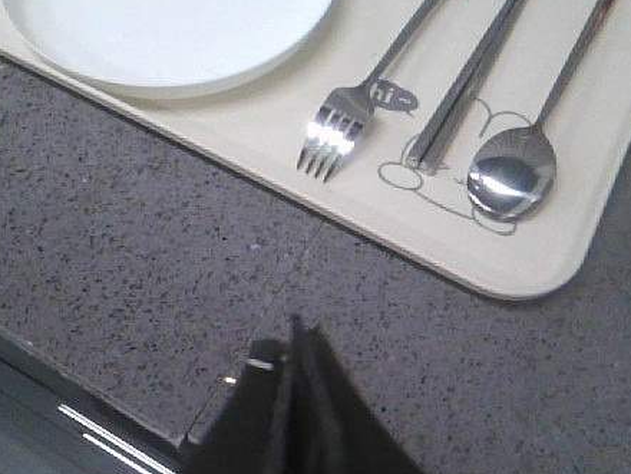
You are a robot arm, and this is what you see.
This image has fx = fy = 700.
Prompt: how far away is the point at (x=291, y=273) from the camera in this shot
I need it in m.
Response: 0.310

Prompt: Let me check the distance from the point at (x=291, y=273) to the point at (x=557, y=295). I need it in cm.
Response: 11.4

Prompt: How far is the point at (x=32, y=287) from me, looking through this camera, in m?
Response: 0.300

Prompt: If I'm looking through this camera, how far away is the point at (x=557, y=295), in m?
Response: 0.311

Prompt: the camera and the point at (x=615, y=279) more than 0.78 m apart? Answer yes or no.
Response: no

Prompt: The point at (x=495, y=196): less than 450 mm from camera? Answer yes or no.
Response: yes

